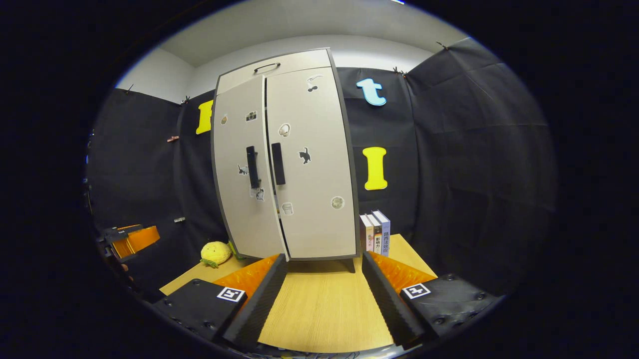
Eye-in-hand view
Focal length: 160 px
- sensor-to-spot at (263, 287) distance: 8 centimeters
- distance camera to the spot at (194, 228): 98 centimeters
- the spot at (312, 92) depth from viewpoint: 46 centimeters
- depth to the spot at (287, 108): 47 centimeters
